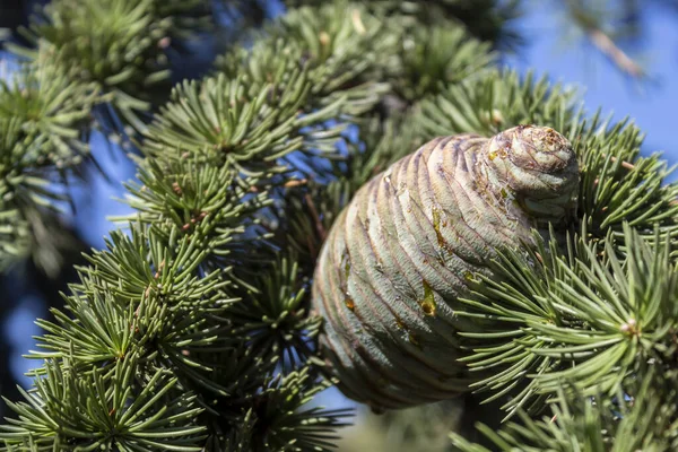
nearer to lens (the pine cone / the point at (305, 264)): The pine cone.
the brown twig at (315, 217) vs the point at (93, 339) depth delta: 0.060 m.
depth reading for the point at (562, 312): 0.264 m.
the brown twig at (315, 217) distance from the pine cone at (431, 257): 0.063 m.
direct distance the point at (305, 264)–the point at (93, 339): 0.078 m.
